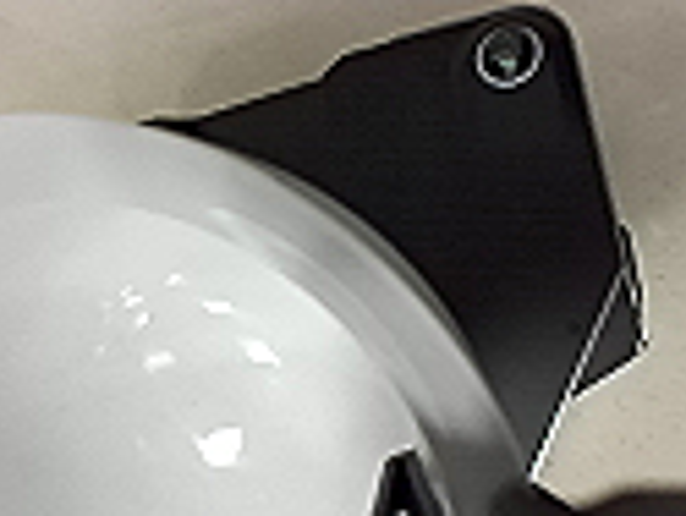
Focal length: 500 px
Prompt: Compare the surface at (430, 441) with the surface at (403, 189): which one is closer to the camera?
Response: The surface at (430, 441)

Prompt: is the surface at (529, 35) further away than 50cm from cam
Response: No

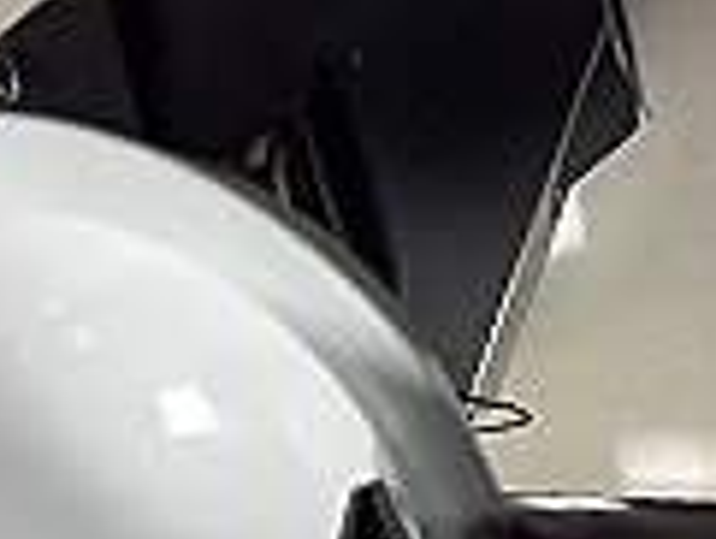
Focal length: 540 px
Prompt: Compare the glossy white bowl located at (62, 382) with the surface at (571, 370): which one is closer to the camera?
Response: The glossy white bowl located at (62, 382)

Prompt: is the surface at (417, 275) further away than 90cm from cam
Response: No

